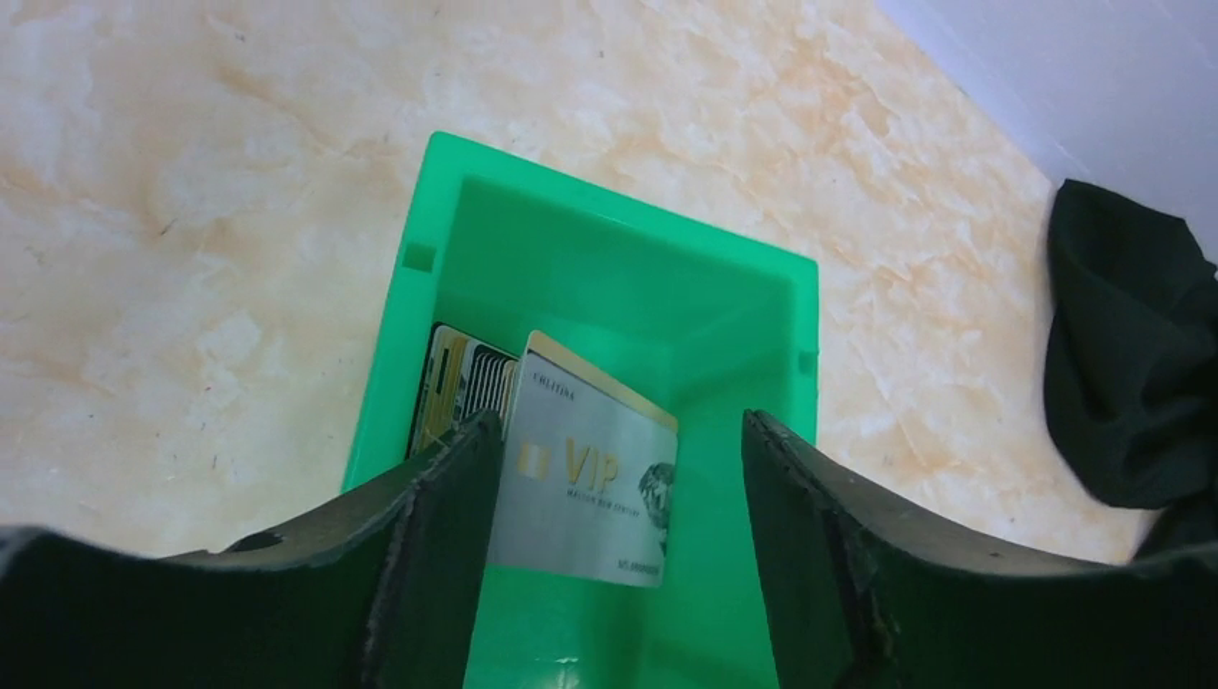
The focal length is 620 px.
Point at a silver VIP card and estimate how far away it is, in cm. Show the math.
Position in the image: (589, 445)
Opposite edges: (574, 575), (603, 373)
Span in pixels = √((603 - 574)² + (575 - 373)²) = 204 px
Actual span ≈ 5.7 cm
Depth = focal length × actual span / span in pixels = 620 × 5.7 / 204 = 17.3 cm
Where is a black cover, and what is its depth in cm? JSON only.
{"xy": [1131, 358], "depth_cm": 33.1}
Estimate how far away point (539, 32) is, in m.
0.272
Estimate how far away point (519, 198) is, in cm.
16.0
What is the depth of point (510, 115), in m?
0.255
